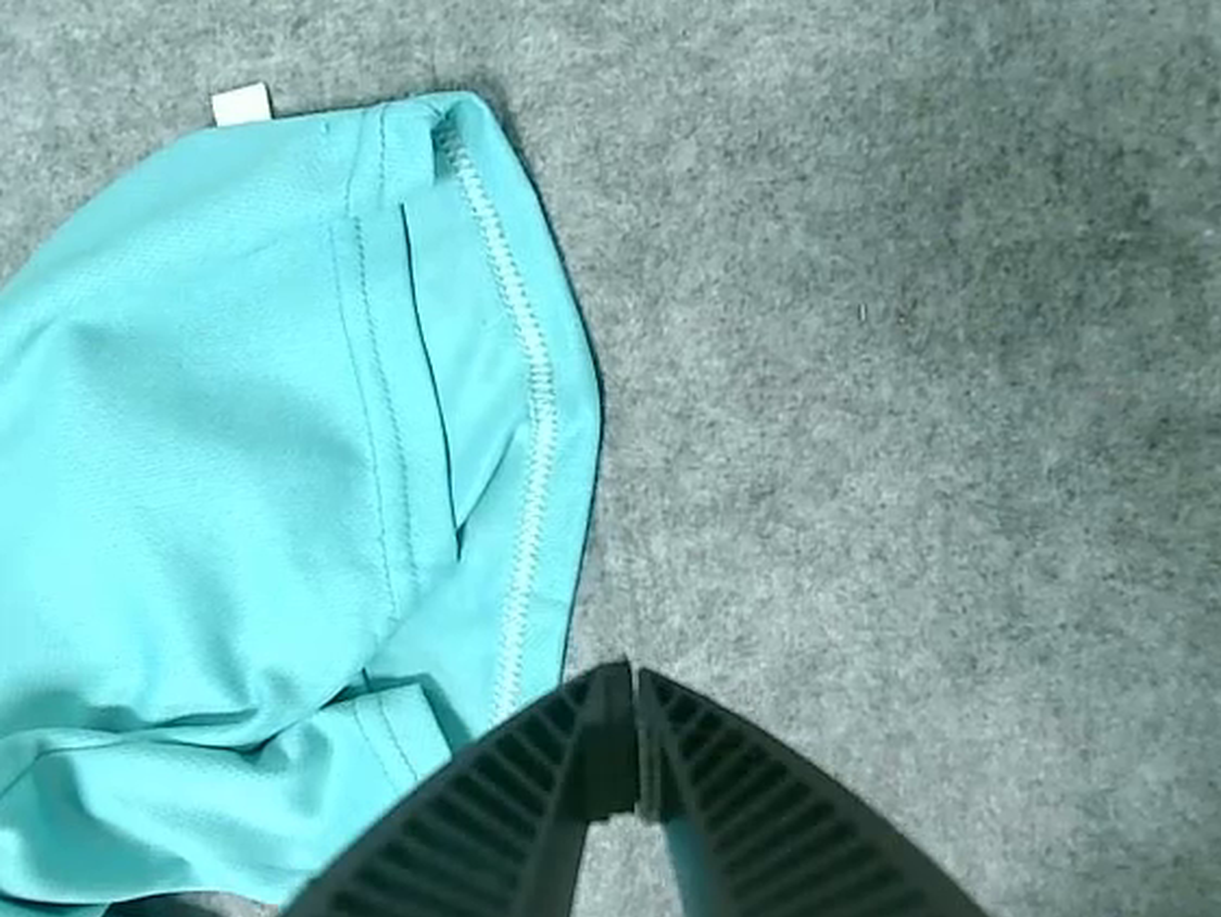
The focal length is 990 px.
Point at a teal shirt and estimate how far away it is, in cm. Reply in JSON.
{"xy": [300, 392], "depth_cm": 20.5}
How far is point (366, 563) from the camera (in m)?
0.209
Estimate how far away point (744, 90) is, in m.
0.195
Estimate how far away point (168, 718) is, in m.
0.207
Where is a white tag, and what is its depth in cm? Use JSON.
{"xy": [248, 103], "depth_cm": 19.8}
